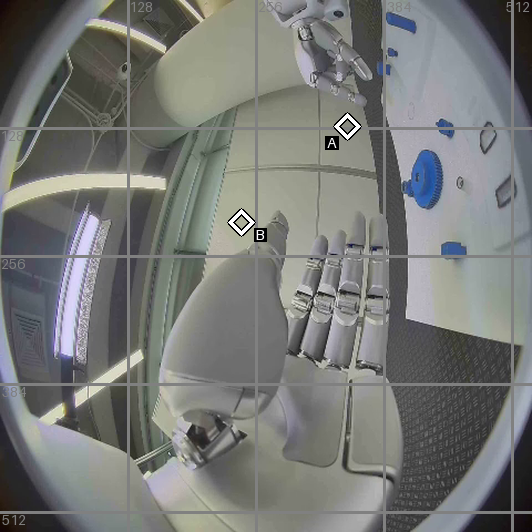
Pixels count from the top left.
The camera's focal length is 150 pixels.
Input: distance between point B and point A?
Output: about 3.9 ft
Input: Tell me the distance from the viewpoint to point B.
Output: about 3.9 ft
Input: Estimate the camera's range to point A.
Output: about 3.3 ft
